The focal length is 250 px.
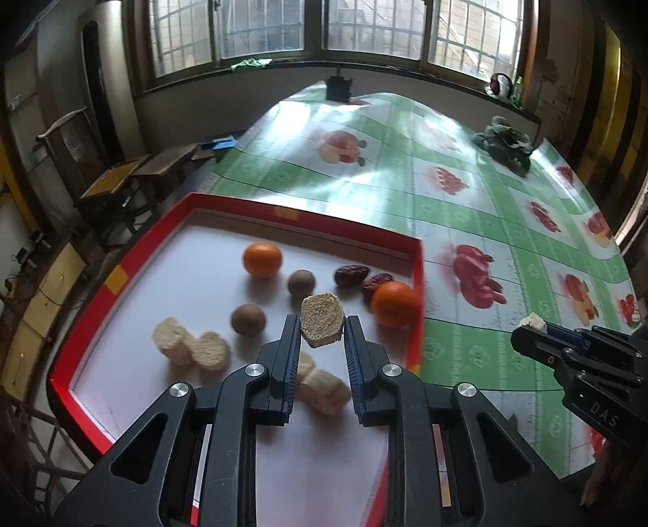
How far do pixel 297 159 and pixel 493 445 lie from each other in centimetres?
37.9

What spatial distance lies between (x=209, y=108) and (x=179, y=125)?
292mm

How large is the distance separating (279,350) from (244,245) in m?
0.17

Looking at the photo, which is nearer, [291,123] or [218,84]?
[291,123]

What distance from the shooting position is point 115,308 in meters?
0.18

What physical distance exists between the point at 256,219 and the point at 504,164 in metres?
0.59

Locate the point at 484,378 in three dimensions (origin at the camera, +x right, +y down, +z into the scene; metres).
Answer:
(0.136, 0.094, 0.159)

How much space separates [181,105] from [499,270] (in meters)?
1.87

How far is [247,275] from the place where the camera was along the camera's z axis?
21.5 cm

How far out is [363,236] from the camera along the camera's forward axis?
239 millimetres

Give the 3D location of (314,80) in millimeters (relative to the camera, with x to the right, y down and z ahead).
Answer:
(-36, -1009, 1091)

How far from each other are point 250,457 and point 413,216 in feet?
0.98

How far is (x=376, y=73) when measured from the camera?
1.00 m

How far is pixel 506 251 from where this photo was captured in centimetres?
25.8

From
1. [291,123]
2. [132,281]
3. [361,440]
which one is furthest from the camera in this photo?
[291,123]

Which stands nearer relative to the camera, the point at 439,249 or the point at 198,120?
the point at 439,249

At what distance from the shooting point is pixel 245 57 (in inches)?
43.52

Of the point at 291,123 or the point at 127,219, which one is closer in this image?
the point at 291,123

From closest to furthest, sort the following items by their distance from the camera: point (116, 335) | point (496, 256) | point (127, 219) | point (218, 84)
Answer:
point (116, 335), point (496, 256), point (127, 219), point (218, 84)

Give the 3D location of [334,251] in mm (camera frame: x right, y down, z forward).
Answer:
(13, -14, 243)

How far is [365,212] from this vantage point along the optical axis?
11.64 inches

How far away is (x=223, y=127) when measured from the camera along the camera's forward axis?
135.5 cm

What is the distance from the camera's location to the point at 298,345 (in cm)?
10.0
